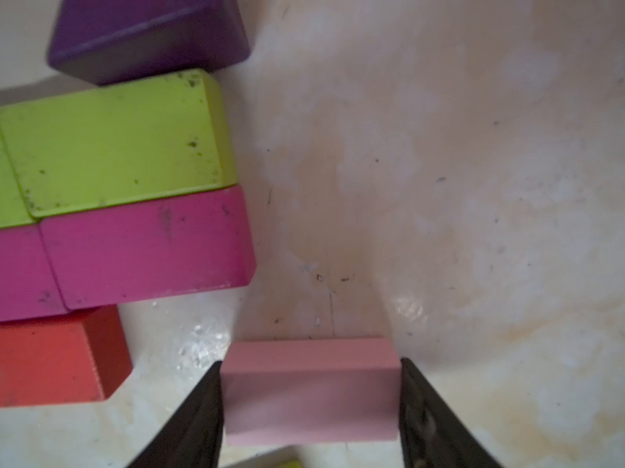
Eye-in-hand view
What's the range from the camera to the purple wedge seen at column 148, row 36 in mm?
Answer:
55mm
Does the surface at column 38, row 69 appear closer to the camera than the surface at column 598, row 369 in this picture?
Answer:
yes
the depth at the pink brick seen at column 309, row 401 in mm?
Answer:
87mm
